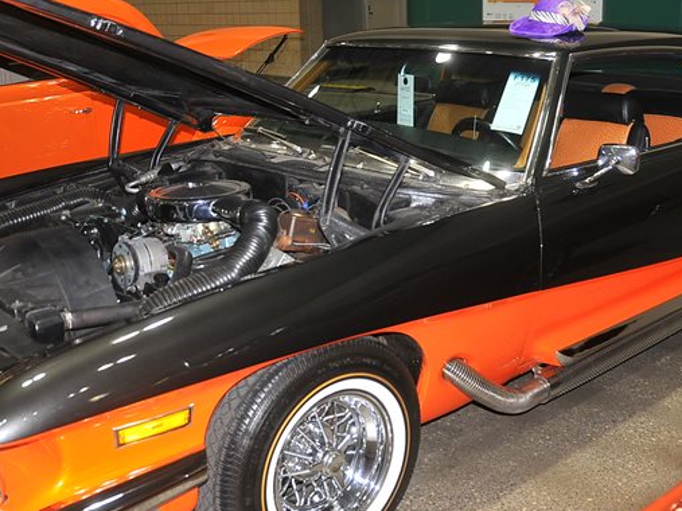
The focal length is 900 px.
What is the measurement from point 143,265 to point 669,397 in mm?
2236

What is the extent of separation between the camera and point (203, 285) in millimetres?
2675

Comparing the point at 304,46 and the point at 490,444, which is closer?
the point at 490,444

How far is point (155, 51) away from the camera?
8.68ft

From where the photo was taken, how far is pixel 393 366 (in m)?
2.70

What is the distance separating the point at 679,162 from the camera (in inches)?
145

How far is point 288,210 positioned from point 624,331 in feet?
4.51

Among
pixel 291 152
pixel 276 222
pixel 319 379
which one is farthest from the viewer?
pixel 291 152

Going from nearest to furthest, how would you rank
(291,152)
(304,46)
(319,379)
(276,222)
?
1. (319,379)
2. (276,222)
3. (291,152)
4. (304,46)

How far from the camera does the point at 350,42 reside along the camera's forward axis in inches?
158

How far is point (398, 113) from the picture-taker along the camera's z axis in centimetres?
369

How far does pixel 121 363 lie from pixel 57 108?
3970 mm

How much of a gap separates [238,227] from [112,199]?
0.68 meters

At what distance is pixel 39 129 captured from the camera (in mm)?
5727

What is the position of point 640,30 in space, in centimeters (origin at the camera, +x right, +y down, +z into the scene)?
(136, -102, 409)

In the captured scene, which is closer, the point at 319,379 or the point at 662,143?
the point at 319,379

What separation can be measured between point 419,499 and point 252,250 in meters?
1.05

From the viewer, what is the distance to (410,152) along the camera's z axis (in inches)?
127

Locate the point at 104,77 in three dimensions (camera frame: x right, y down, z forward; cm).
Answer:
(-84, -63, 314)

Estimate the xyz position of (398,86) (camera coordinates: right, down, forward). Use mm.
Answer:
(238, -696, 3696)

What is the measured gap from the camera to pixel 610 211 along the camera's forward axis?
334cm

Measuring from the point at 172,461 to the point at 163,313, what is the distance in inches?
15.3
